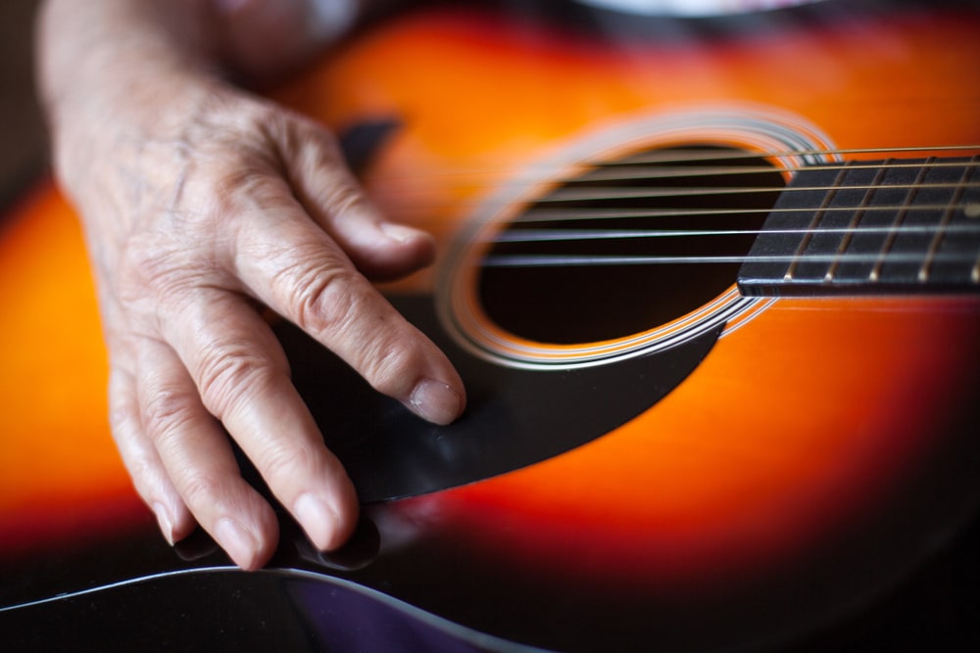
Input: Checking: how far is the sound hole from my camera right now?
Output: 396 mm
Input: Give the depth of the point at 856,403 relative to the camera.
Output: 315 mm
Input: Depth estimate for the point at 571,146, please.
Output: 458 mm
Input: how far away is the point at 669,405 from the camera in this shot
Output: 332 mm
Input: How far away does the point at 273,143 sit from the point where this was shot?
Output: 417 mm
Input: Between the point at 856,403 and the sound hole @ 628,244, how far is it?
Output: 106 mm
